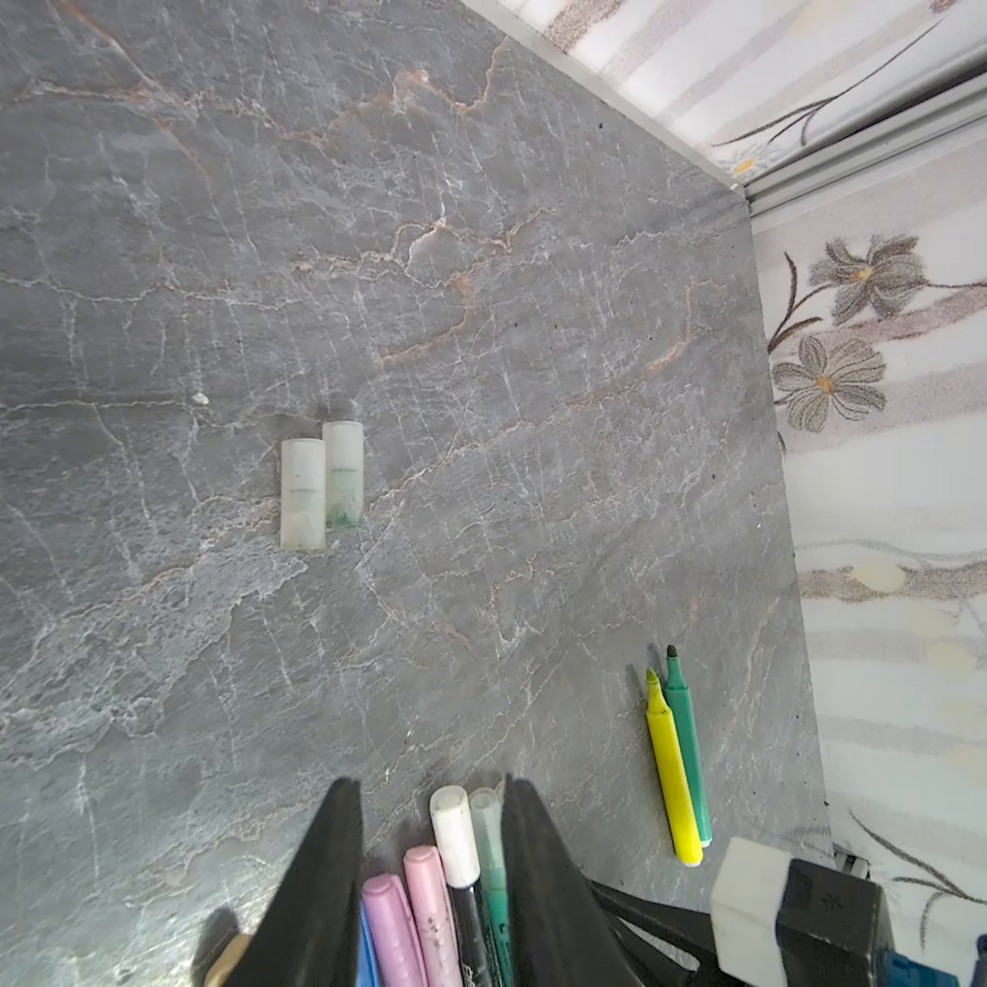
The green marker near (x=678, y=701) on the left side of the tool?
No.
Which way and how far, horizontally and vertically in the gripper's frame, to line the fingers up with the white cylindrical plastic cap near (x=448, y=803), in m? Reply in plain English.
To center the white cylindrical plastic cap near (x=448, y=803) on the tool axis, the gripper moves 0.007 m to the right and 0.117 m down.
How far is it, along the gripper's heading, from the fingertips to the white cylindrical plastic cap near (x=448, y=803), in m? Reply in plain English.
Projected onto the approach axis, the distance from the fingertips to the white cylindrical plastic cap near (x=448, y=803) comes to 0.083 m.
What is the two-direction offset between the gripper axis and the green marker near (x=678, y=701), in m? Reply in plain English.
The in-plane displacement from the gripper axis to the green marker near (x=678, y=701) amounts to 0.159 m to the right and 0.186 m down.
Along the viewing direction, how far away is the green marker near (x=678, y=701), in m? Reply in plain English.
The camera sees the green marker near (x=678, y=701) at a depth of 0.355 m.
